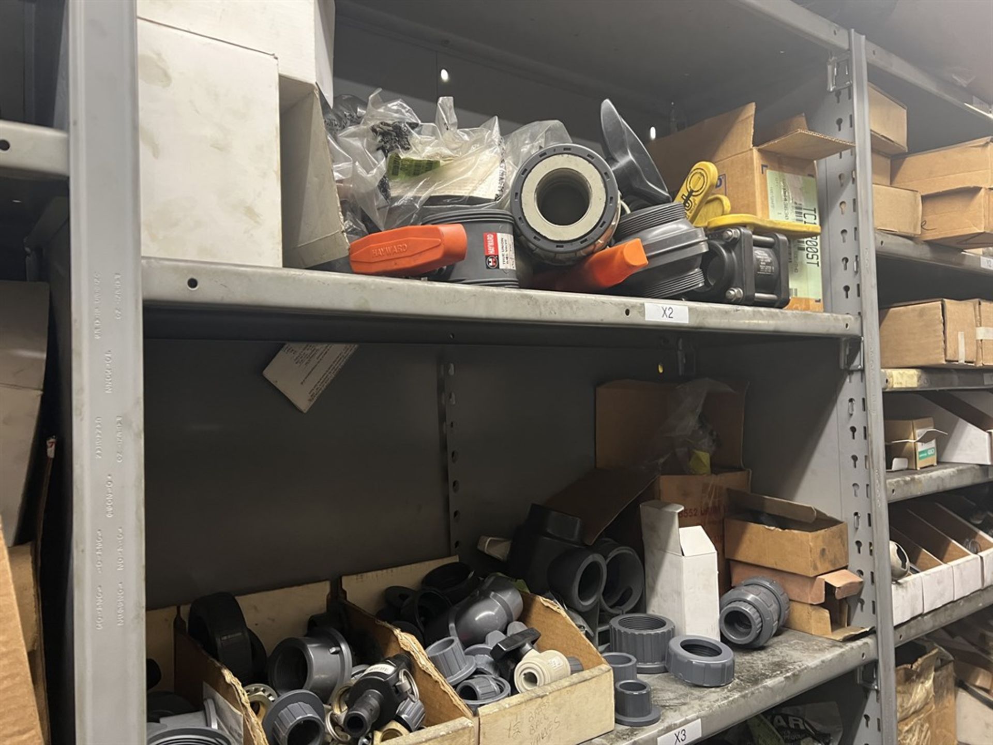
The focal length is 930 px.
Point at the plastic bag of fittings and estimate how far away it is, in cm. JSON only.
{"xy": [424, 160], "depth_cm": 110.2}
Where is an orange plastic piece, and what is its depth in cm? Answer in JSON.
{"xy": [408, 250], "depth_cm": 96.5}
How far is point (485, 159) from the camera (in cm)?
113.1
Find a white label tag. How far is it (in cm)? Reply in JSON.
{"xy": [307, 370], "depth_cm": 129.3}
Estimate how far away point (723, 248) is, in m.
1.27
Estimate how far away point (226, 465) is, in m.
1.25
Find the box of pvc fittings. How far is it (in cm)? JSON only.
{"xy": [762, 179], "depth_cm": 137.9}
